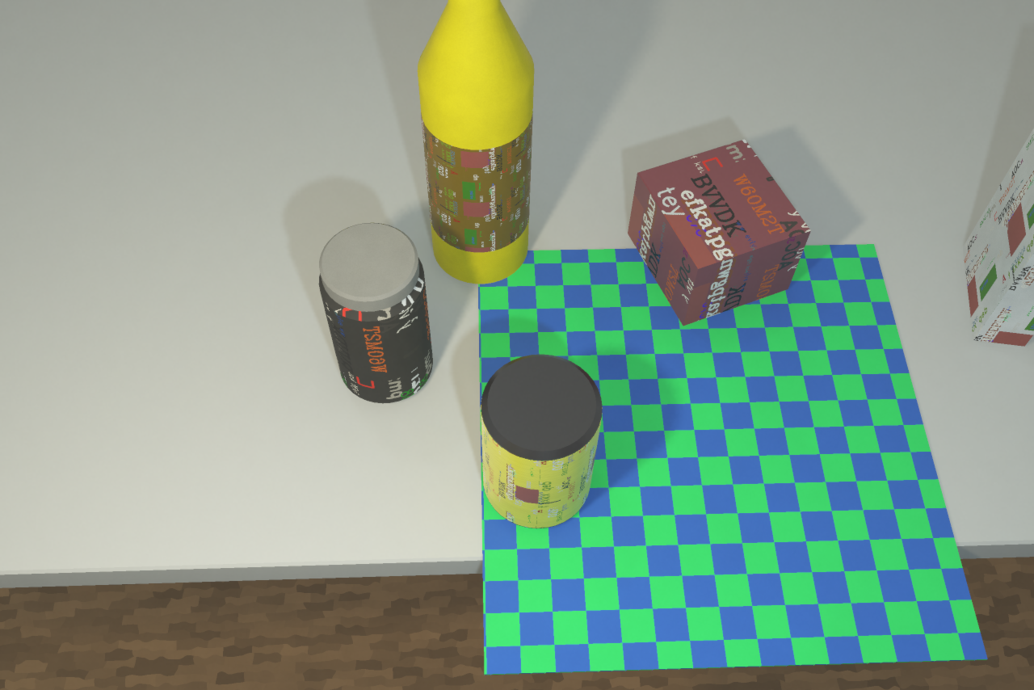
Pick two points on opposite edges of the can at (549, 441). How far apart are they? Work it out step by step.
Real size ≈ 6.9 cm
Edge pixels: (482, 441), (597, 441)
Apparent size = 597 − 482 = 115 px
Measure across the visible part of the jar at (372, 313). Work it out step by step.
Real size ≈ 6.5 cm
Edge pixels: (327, 318), (427, 307)
Apparent size = √((427 − 327)² + (318 − 307)²) = 101 px
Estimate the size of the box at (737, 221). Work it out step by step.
Real size ≈ 12.0 cm
Edge pixels: (641, 256), (791, 203)
Apparent size = √((791 − 641)² + (256 − 203)²) = 159 px
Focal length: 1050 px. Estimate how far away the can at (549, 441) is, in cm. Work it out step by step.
Distance from the camera = focal length × real size ÷ apparent size = 1050 × 6.9 ÷ 115 = 63.0 cm
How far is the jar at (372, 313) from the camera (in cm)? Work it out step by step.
Distance from the camera = focal length × real size ÷ apparent size = 1050 × 6.5 ÷ 101 = 67.6 cm
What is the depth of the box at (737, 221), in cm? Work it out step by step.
Distance from the camera = focal length × real size ÷ apparent size = 1050 × 12.0 ÷ 159 = 79.2 cm
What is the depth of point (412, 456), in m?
0.74
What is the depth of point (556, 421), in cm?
63.1
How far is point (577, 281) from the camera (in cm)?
82.4
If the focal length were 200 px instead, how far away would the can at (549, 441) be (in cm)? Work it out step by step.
Distance from the camera = focal length × real size ÷ apparent size = 200 × 6.9 ÷ 115 = 12.0 cm
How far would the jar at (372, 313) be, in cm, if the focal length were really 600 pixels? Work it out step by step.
Distance from the camera = focal length × real size ÷ apparent size = 600 × 6.5 ÷ 101 = 38.6 cm
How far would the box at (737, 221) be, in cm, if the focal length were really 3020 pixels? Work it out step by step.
Distance from the camera = focal length × real size ÷ apparent size = 3020 × 12.0 ÷ 159 = 227.9 cm
